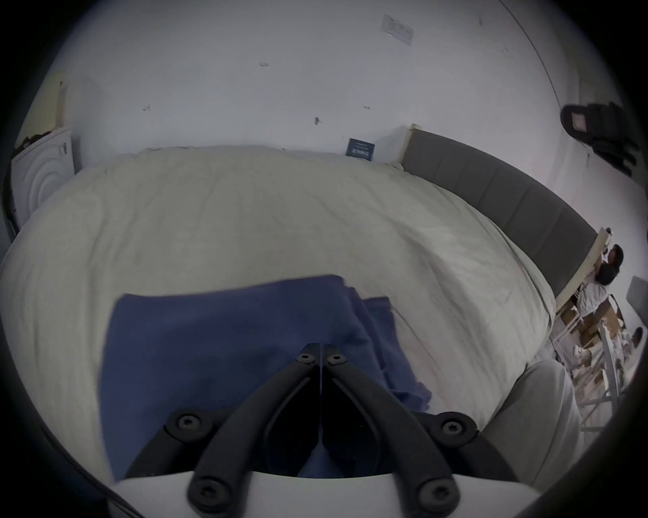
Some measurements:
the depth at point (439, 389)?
15.0 cm
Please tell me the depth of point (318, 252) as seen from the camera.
26.8 cm
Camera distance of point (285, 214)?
32.3 cm
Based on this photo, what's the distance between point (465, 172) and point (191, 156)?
112.4 cm
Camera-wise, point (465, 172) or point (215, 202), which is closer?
point (215, 202)
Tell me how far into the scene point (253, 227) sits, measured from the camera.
27.7 cm
